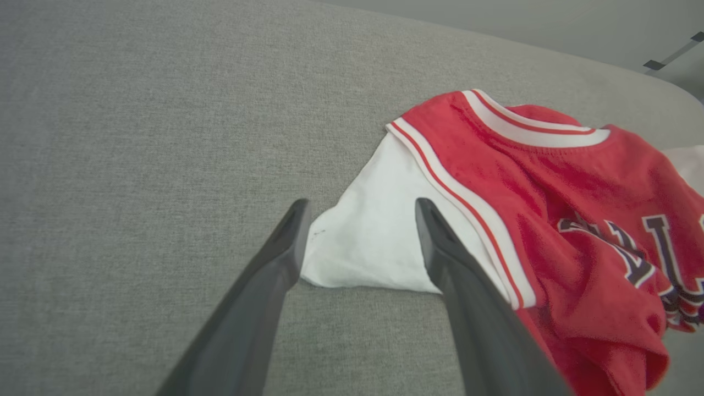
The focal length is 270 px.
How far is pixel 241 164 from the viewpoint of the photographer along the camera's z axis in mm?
170

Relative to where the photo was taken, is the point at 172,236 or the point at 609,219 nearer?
the point at 172,236

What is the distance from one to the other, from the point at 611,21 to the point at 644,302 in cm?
66.5

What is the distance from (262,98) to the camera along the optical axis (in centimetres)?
19.4

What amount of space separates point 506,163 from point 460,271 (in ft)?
0.521

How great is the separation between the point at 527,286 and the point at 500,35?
22.43 inches

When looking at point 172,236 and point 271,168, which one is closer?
point 172,236

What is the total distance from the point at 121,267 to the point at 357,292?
0.415 ft

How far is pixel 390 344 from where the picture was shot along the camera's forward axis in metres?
0.150

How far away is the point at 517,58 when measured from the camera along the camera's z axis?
12.06 inches

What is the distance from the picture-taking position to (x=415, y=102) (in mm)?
225

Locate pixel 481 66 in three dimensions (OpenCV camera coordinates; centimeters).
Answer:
(13.6, -12.7, 27.4)

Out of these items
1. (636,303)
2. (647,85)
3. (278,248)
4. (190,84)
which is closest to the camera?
(278,248)

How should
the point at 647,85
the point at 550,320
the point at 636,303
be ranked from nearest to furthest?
the point at 636,303
the point at 550,320
the point at 647,85

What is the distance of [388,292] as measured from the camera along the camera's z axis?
0.159m

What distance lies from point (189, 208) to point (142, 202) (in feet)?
0.085

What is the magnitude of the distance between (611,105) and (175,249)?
0.465 metres

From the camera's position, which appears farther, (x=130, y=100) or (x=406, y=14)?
(x=406, y=14)

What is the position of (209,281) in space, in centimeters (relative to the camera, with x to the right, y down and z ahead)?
(-7.5, 5.0, 14.1)

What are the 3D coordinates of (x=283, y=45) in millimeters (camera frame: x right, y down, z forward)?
(-56, -120, 223)

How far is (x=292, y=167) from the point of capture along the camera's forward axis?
176 mm

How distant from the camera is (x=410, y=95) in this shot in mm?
228

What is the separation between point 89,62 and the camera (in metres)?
0.181
